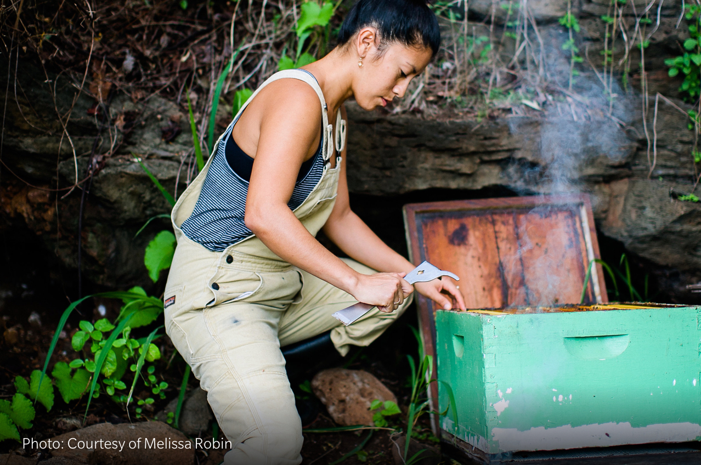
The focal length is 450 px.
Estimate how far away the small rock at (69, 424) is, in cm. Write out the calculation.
Opposite edges: (54, 426), (81, 421)
Actual size ≈ 12.0 cm
Apparent size = √((81 − 54)² + (426 − 421)²) = 27 px
Depth = focal length × actual size ÷ apparent size = 450 × 12.0 ÷ 27 = 200.0 cm
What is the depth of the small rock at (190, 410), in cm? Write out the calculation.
Opposite edges: (155, 419), (207, 395)
Actual size ≈ 27.3 cm
Apparent size = √((207 − 155)² + (419 − 395)²) = 57 px
Depth = focal length × actual size ÷ apparent size = 450 × 27.3 ÷ 57 = 215.5 cm
